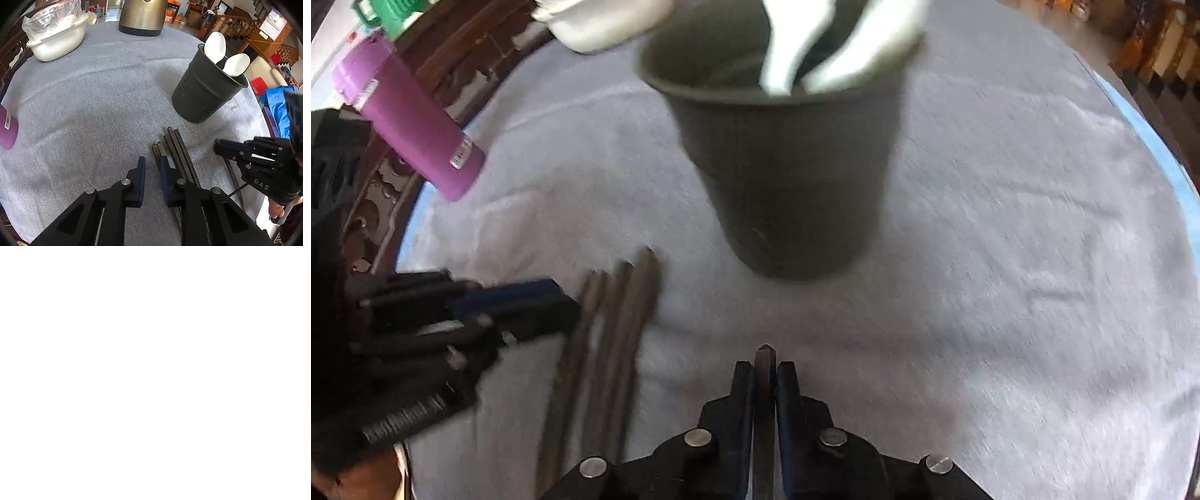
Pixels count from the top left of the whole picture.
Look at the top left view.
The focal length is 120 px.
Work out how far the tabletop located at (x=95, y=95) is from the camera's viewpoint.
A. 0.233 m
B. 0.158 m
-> B
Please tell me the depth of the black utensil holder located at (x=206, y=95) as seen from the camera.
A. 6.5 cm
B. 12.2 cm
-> B
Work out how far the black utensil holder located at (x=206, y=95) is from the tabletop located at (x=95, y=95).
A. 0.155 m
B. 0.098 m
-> A
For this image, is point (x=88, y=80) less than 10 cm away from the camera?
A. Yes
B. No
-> B
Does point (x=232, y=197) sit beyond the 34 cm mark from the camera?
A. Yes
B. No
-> B
